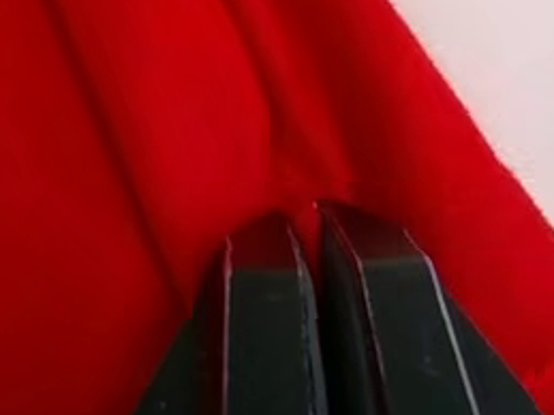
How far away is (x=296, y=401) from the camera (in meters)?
0.06

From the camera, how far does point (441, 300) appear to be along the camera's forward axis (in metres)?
0.07

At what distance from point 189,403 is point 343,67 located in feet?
0.17

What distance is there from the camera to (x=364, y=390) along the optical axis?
0.07 m

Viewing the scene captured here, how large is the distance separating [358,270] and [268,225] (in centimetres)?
1.7

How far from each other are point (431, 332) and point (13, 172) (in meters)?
0.05

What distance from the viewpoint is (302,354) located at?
68 mm

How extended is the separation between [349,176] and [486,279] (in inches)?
0.77

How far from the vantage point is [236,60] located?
0.10 metres

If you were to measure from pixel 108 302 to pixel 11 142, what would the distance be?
0.02 metres

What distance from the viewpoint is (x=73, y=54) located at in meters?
0.10

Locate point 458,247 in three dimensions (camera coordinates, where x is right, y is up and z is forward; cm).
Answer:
(2.1, -0.4, 9.8)

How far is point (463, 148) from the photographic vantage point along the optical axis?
10.2 cm

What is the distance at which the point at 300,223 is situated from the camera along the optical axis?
93 mm

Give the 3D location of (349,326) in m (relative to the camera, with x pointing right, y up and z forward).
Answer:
(0.006, -0.010, 0.071)

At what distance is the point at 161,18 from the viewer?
0.10 metres

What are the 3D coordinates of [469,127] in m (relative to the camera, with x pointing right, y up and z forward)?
(0.024, 0.010, 0.103)

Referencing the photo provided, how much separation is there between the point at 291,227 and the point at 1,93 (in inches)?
1.55
